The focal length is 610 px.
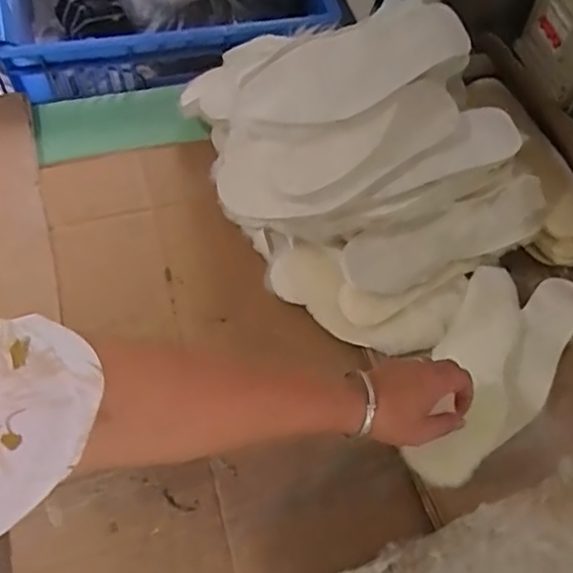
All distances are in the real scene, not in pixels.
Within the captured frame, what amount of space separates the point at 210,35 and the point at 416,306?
49.7 centimetres

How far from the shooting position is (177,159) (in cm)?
83.5

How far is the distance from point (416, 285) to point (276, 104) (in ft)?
0.790

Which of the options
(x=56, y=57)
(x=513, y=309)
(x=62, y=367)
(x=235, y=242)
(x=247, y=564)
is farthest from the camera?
(x=56, y=57)

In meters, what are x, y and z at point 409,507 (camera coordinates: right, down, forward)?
(0.118, 0.213, 0.562)

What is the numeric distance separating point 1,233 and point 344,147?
0.439m

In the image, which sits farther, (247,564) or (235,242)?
(235,242)

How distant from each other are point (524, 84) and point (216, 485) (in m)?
0.567

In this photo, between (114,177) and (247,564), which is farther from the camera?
(114,177)

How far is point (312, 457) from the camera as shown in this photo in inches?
23.42

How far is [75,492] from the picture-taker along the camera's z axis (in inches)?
22.92

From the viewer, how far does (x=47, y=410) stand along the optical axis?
0.312 m

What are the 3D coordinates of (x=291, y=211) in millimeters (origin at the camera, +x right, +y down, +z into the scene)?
(6, -74, 606)

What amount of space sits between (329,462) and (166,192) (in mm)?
405

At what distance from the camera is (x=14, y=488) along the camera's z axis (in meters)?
0.300

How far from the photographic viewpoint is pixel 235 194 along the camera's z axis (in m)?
0.614

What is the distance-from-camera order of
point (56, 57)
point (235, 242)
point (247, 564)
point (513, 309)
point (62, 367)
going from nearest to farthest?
point (62, 367)
point (247, 564)
point (513, 309)
point (235, 242)
point (56, 57)

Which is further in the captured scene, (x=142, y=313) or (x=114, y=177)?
(x=114, y=177)

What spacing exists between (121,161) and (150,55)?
19.1 cm

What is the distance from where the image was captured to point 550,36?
2.453 feet

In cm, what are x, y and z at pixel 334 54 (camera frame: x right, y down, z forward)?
(4.7, -22.1, 59.7)

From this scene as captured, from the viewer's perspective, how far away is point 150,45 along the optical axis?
0.889 metres

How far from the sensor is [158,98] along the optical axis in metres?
0.910
